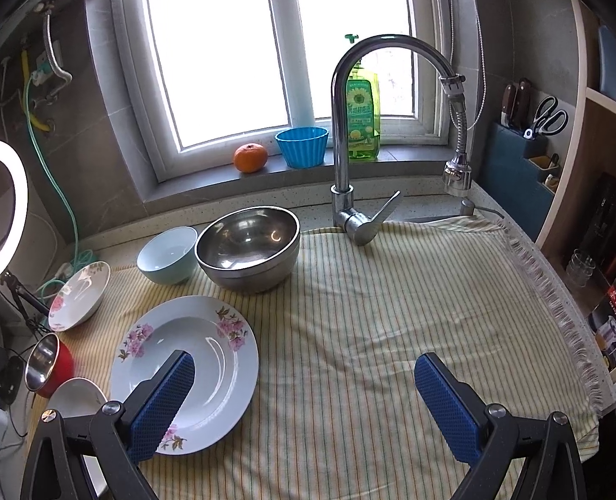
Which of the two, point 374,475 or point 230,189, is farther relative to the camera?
point 230,189

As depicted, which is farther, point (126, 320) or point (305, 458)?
point (126, 320)

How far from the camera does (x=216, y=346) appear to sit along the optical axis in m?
0.28

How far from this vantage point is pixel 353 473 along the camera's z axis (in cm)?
17.2

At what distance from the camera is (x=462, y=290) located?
1.033 feet

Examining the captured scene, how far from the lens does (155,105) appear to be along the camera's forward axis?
0.49 m

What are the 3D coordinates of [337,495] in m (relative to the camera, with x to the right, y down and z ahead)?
(0.028, 0.216, 0.156)

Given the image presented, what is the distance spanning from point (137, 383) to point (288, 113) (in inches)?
24.09

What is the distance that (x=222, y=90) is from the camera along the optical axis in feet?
1.74

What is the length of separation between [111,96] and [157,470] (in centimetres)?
67.2

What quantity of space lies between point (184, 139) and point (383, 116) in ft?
1.72

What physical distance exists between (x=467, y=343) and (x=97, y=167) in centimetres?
77.0

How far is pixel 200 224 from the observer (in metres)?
0.57

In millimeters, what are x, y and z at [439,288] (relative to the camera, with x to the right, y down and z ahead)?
(180, 49, 323)

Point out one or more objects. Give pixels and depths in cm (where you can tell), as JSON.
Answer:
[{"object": "pink-flower plate", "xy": [211, 370], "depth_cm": 25.5}, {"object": "green soap bottle", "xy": [364, 114], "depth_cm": 47.1}, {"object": "knife block", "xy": [522, 152]}, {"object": "chrome faucet", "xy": [344, 161], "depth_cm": 36.9}, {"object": "blue cup", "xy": [302, 145], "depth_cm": 48.5}]

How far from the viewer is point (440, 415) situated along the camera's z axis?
0.248 ft

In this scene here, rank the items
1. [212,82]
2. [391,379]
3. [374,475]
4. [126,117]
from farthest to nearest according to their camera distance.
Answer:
1. [212,82]
2. [126,117]
3. [391,379]
4. [374,475]

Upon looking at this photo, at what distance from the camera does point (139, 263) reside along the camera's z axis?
1.130 feet
